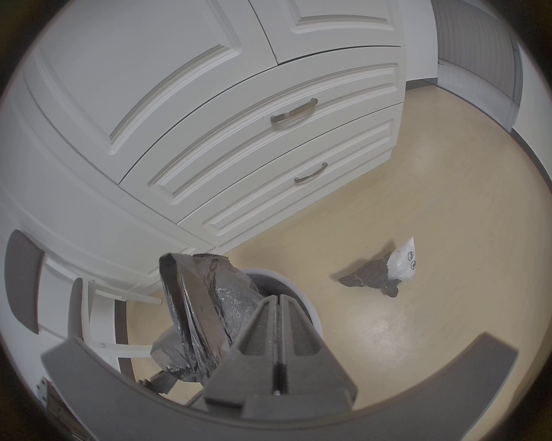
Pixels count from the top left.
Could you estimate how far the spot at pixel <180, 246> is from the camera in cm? 44.3 cm
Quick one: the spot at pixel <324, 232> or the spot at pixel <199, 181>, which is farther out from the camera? the spot at pixel <324, 232>
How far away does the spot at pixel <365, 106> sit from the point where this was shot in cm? 29.3 cm
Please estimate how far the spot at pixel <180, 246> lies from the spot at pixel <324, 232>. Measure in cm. 48.7 cm
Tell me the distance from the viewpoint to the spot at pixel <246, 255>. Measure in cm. 55.2 cm
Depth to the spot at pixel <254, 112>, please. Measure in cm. 24.3 cm
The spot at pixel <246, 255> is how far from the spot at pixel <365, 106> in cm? 61.1 cm
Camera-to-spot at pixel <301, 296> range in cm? 20.4 cm
